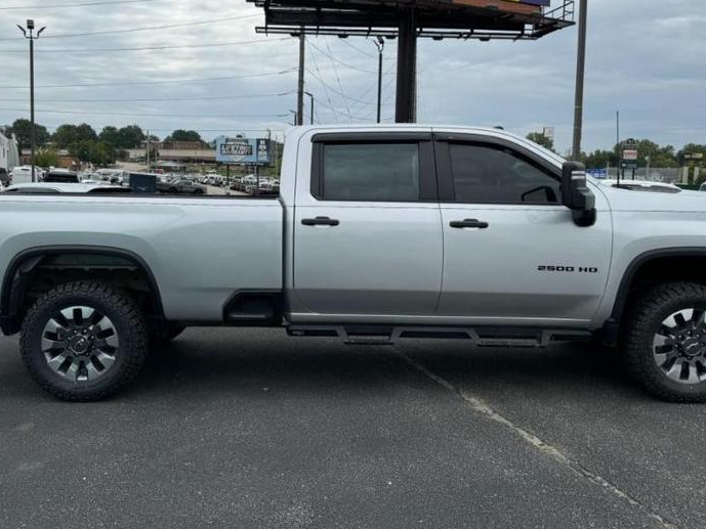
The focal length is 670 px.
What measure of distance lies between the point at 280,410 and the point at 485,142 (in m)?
2.52

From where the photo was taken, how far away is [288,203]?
493cm

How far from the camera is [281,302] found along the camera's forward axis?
5.03 meters

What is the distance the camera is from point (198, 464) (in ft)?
13.0

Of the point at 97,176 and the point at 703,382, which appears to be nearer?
the point at 703,382

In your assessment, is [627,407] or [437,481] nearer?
[437,481]

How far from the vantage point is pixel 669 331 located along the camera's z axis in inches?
200

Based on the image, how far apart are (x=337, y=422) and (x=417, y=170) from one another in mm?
1934

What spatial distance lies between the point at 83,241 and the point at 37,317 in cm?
66

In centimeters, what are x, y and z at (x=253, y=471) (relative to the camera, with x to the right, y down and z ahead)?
(-58, 119, 389)

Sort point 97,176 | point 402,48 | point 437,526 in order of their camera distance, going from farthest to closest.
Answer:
point 97,176, point 402,48, point 437,526

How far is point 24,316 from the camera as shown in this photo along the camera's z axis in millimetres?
5112

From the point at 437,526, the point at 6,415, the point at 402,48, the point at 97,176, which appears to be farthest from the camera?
the point at 97,176

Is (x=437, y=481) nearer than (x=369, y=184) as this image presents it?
Yes

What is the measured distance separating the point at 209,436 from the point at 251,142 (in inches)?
1910

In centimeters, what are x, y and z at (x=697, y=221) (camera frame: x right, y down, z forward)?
(252, -32, 495)

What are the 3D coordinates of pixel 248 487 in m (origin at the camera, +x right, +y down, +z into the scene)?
(-0.57, 1.22, 3.69)

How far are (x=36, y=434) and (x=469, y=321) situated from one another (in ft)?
10.2

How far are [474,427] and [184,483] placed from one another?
1.97 m

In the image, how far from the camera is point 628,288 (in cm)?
503

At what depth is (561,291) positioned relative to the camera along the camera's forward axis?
4948 mm

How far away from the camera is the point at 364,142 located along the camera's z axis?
510 cm

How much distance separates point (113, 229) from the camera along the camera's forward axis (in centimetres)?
477
